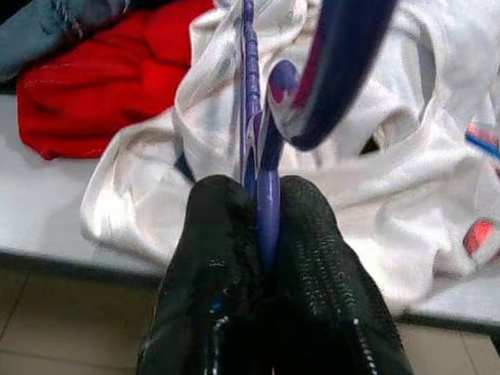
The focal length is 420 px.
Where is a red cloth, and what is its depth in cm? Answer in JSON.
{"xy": [118, 78], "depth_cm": 25.6}
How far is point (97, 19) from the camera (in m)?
0.275
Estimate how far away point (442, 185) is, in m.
0.259
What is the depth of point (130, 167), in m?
0.229
